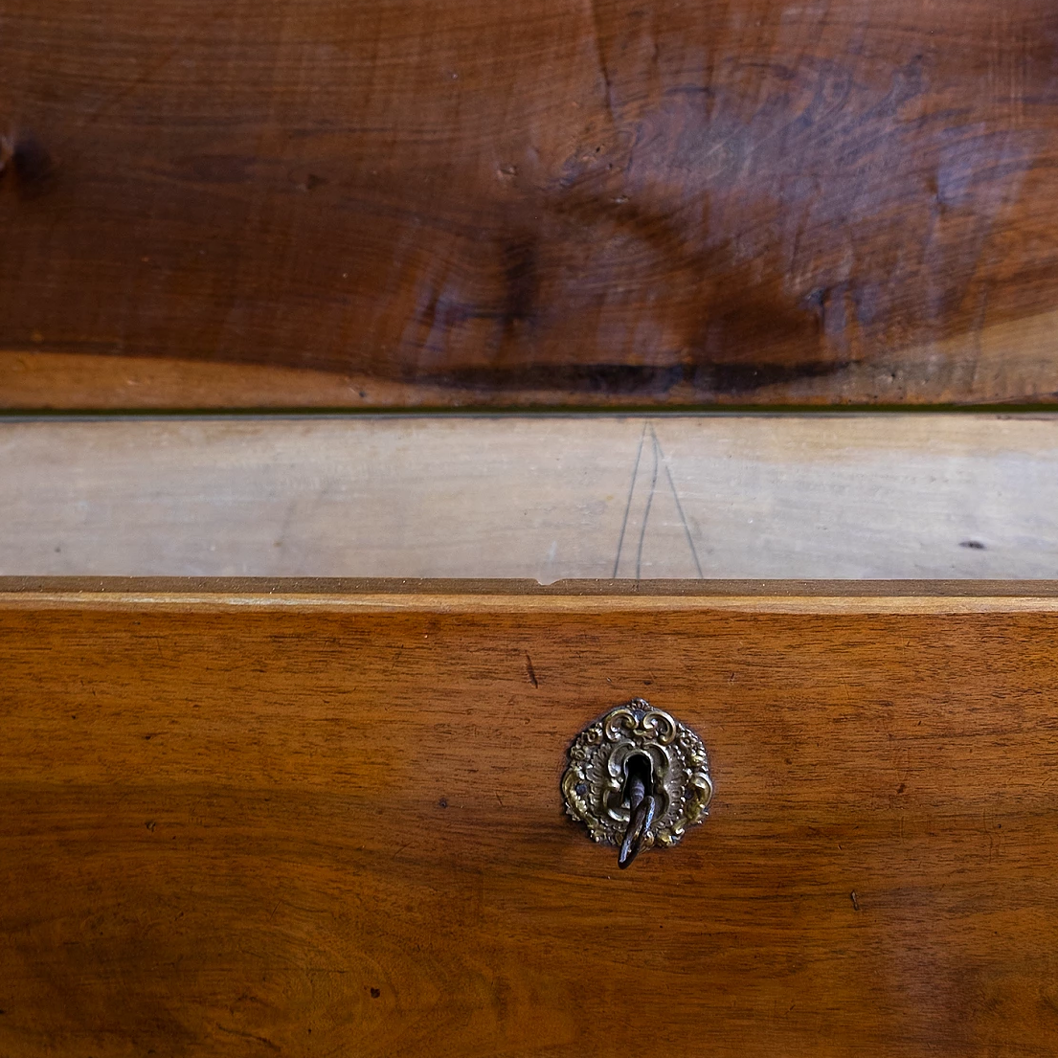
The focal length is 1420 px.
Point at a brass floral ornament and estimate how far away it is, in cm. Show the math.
Location: (637, 779)
Edges: (620, 866), (650, 704)
Span in pixels = √((650 - 620)² + (866 - 704)²) = 165 px
Real span ≈ 5.8 cm
Distance = focal length · real span / span in pixels = 1420 · 5.8 / 165 = 49.9 cm
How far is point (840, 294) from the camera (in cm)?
70.4
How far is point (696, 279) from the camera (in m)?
0.708
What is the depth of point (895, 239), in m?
0.697
